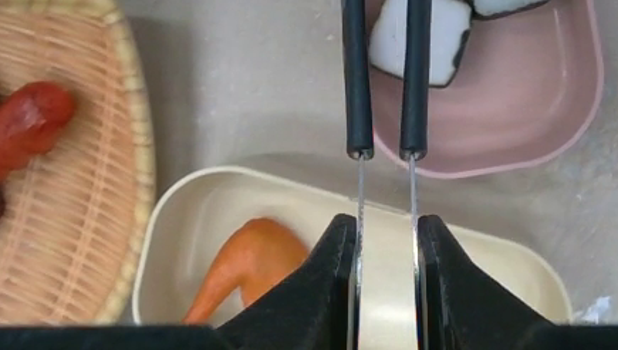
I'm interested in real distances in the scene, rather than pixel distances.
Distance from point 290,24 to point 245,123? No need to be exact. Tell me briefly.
The 3D distance between point 245,123 and point 290,24 comes to 2in.
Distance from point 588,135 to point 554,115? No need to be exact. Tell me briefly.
The 3D distance between point 554,115 and point 588,135 comes to 1in.
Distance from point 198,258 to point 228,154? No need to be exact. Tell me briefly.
The 3D distance between point 228,154 and point 198,258 comes to 2in.
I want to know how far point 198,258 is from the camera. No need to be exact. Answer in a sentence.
From where the picture was taken, point 198,258 is about 13in away.
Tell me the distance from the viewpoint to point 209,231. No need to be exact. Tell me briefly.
The photo places point 209,231 at a depth of 13in.
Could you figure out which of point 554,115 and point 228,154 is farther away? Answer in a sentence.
Of point 554,115 and point 228,154, the more distant from the viewpoint is point 228,154.
